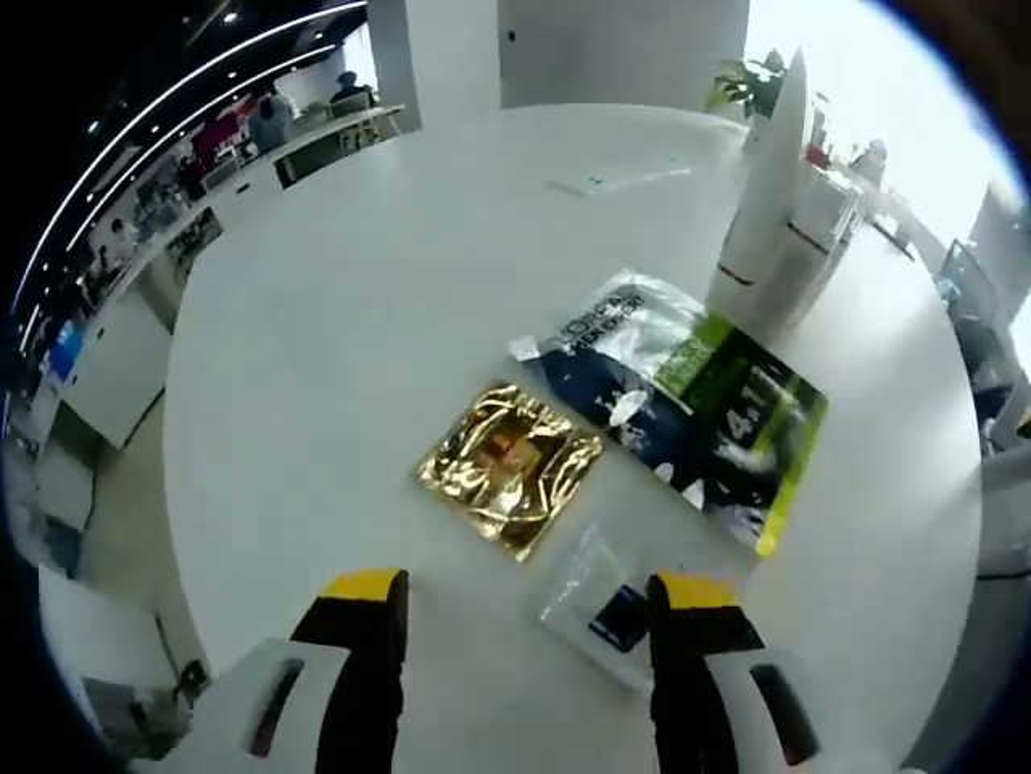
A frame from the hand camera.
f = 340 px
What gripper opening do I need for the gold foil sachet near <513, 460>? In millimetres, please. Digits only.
62
